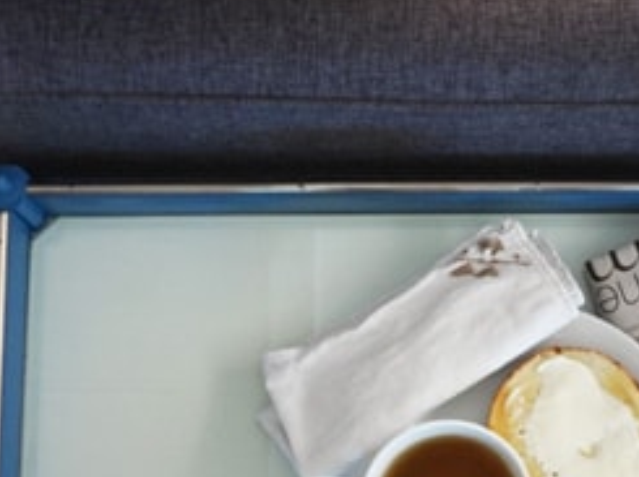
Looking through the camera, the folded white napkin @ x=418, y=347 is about 110.2 cm away.
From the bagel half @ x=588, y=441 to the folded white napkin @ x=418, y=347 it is 11.2 cm.
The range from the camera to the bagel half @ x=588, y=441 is 107.9 cm.
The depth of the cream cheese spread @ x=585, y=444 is 107.9 cm.
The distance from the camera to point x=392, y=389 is 109.4 cm.
